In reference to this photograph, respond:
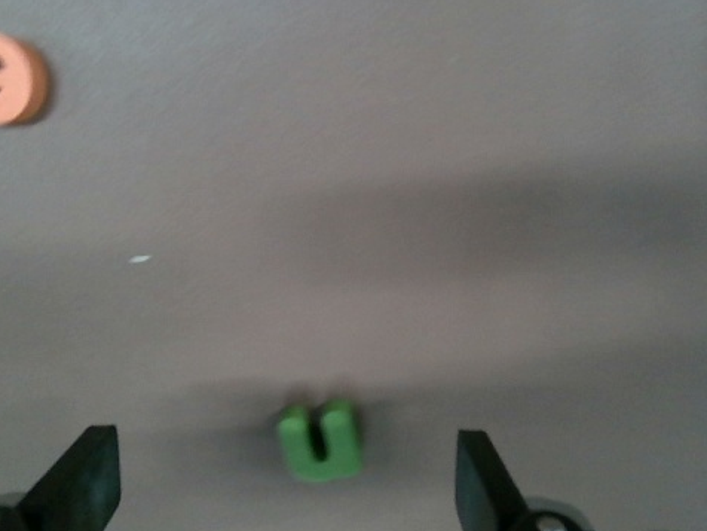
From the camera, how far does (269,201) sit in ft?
0.564

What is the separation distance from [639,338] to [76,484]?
6.28 inches

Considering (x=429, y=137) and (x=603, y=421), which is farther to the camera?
(x=603, y=421)

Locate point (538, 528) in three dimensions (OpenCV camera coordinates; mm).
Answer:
(34, 48, 108)

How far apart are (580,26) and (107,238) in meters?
0.152

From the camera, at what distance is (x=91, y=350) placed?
18.7 centimetres

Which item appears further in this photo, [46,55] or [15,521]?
[46,55]

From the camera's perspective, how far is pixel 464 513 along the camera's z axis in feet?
0.471

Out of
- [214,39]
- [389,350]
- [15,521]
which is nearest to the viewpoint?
[15,521]

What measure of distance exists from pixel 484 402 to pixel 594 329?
41mm

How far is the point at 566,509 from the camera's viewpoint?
18.9 cm

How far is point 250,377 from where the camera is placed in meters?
0.187

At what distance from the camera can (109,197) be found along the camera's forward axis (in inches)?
6.82

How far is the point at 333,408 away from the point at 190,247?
67mm

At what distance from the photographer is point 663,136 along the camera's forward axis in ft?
0.537

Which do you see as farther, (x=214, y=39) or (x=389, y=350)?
(x=389, y=350)

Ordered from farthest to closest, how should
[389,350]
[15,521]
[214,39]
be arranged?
[389,350]
[214,39]
[15,521]

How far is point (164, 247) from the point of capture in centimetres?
17.7

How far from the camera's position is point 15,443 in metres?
0.197

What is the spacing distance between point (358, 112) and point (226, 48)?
0.139 ft

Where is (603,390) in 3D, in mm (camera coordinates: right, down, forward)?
(78, 39, 184)

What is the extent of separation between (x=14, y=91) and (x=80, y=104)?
0.059 feet

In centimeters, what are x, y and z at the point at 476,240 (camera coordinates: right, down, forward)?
(3.6, -0.8, 17.3)
